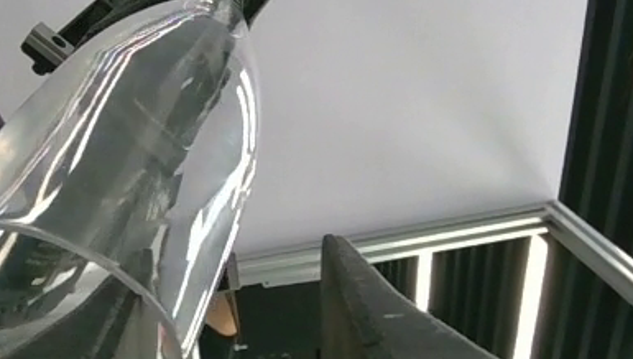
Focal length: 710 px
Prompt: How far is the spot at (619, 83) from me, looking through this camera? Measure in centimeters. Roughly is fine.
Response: 243 centimeters, roughly.

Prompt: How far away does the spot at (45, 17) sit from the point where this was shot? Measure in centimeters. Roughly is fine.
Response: Around 72 centimeters.

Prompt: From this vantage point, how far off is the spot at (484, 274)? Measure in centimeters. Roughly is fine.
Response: Estimated at 363 centimeters.

